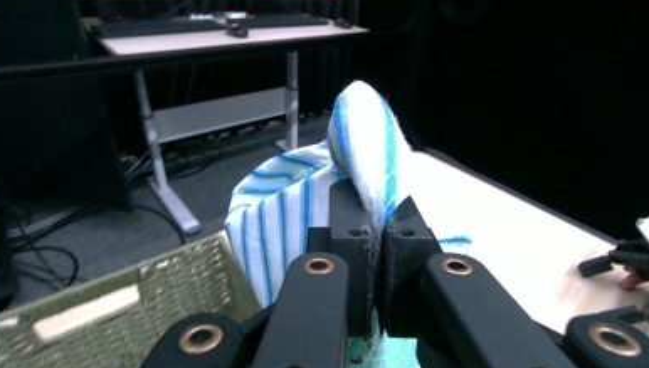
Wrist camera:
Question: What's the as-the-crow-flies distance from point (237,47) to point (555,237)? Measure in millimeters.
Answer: Roughly 1020 millimeters in a straight line.

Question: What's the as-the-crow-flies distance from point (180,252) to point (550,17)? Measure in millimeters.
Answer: Roughly 1487 millimeters in a straight line.

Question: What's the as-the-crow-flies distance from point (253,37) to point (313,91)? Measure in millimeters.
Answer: Roughly 1276 millimeters in a straight line.

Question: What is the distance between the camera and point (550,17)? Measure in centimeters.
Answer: Maybe 128.5 centimeters.

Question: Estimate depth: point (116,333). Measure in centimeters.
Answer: Depth: 36.2 centimeters.

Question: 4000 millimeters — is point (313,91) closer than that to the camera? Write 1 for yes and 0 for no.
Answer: 1

